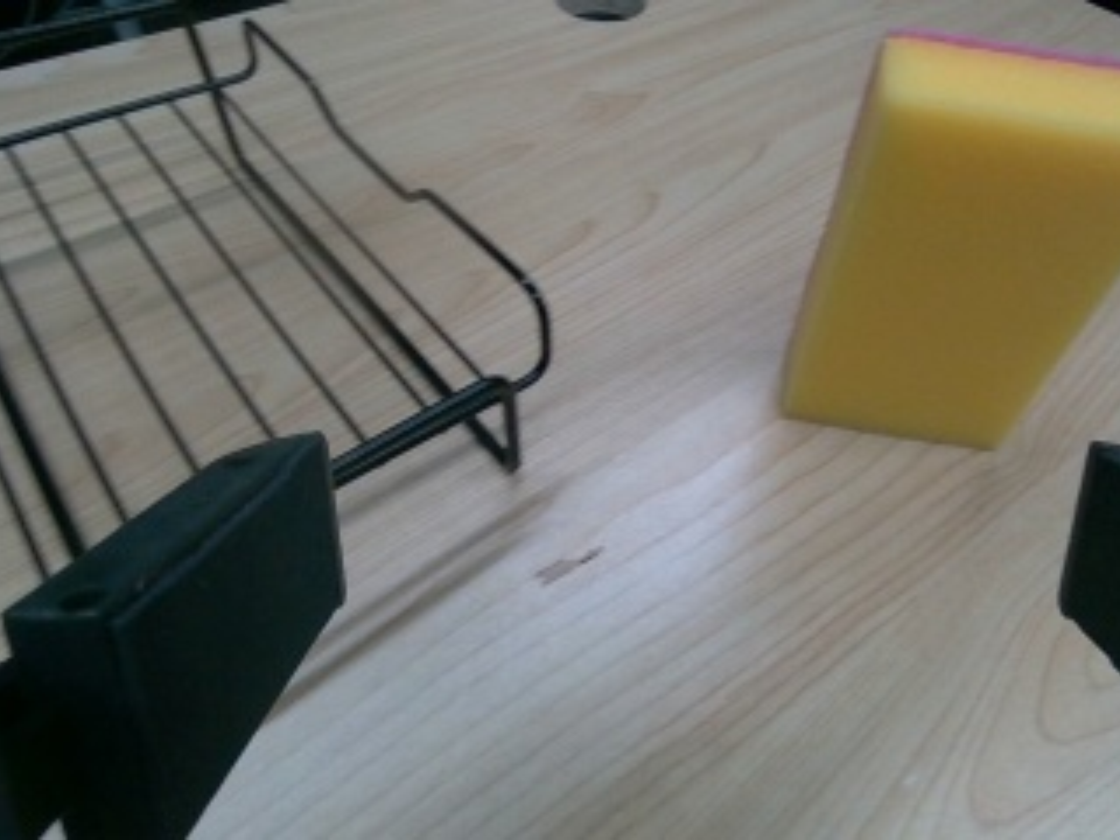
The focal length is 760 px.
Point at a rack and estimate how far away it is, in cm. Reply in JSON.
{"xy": [176, 292], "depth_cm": 26.1}
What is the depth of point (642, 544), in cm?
21.3
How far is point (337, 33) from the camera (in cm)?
37.4
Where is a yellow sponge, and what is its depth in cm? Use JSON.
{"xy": [1027, 152], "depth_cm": 16.3}
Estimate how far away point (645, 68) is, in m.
0.371
